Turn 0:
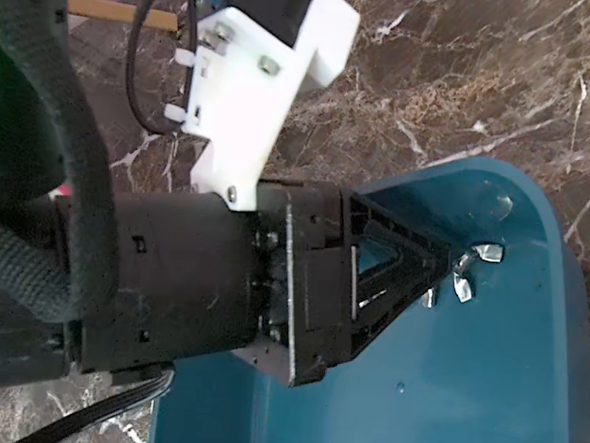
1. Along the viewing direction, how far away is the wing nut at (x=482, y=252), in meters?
0.291 m.
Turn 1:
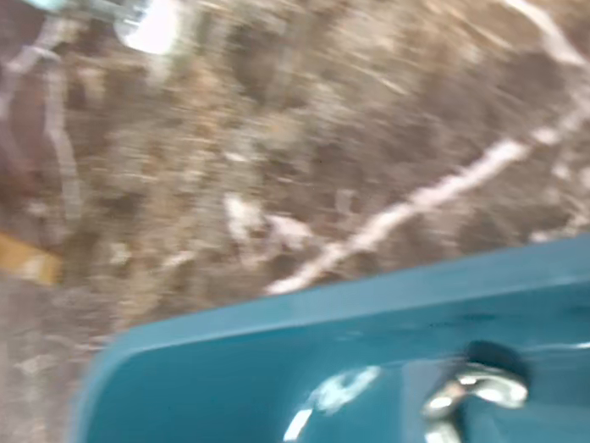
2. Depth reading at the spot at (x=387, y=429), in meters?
0.169 m.
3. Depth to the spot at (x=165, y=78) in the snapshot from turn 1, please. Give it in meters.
0.268 m.
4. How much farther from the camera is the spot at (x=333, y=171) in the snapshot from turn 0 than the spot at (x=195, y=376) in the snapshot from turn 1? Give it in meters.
0.241 m.
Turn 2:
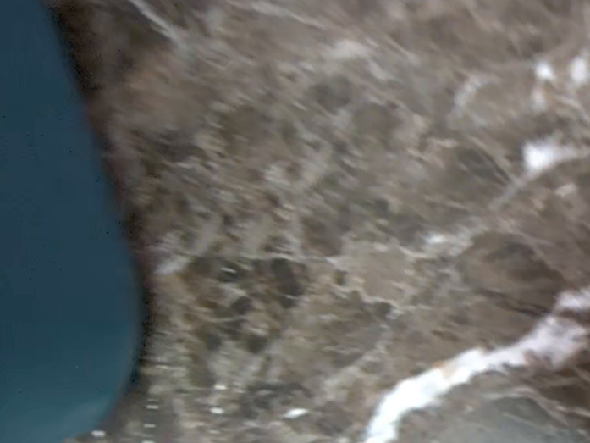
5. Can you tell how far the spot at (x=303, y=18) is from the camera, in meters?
0.158 m.
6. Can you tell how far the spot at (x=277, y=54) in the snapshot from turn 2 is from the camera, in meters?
0.163 m.
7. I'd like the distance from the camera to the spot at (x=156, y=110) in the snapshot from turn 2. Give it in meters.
0.186 m.
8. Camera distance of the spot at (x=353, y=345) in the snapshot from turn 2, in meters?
0.153 m.
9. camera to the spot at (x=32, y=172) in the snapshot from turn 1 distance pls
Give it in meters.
0.361 m.
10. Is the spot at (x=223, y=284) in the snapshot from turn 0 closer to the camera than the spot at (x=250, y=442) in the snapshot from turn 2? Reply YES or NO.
NO.
